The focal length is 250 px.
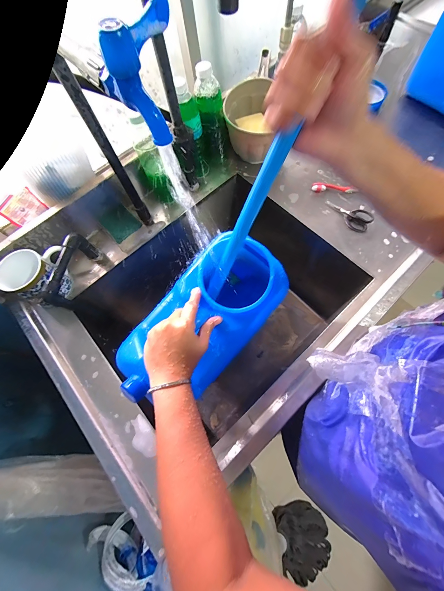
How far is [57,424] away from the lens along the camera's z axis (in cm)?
69.4

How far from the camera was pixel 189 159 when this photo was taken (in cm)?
57.0

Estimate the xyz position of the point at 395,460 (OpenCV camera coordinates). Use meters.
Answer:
(0.130, 0.123, 0.185)

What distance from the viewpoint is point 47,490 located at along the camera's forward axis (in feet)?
1.463

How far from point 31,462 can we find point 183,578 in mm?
381

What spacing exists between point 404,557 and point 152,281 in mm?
743

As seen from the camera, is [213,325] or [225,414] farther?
[225,414]

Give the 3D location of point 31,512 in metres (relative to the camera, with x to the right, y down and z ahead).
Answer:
(-0.310, 0.355, 0.423)

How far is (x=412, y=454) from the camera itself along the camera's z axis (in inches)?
6.62

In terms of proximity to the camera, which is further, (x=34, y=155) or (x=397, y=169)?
(x=34, y=155)

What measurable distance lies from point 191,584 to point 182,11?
89.2 cm

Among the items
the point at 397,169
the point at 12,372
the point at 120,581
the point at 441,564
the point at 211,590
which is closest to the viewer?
the point at 441,564

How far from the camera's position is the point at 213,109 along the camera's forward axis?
537mm

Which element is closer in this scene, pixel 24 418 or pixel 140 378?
pixel 140 378

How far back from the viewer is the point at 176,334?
33.4cm

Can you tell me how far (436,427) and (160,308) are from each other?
1.285 ft

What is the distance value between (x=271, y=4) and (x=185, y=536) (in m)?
1.030

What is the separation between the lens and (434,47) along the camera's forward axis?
1.893 feet

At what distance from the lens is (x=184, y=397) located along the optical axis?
32.0 cm

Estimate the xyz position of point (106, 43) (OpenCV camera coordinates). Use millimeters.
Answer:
(-90, -199, 191)

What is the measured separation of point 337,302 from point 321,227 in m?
0.300

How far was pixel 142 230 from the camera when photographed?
1.927 feet

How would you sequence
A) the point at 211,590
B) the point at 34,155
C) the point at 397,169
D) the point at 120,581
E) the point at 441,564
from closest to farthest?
the point at 441,564
the point at 211,590
the point at 397,169
the point at 120,581
the point at 34,155
